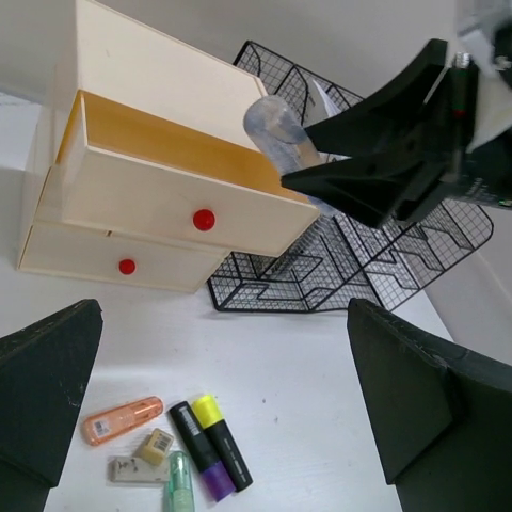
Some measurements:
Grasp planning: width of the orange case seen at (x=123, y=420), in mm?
27 mm
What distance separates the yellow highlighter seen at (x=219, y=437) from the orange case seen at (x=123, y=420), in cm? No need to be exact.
11 cm
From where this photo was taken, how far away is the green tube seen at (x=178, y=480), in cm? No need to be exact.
40 cm
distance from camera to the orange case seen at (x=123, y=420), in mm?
409 mm
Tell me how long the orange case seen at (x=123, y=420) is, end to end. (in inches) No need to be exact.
3 in
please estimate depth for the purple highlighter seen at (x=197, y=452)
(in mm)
430 mm
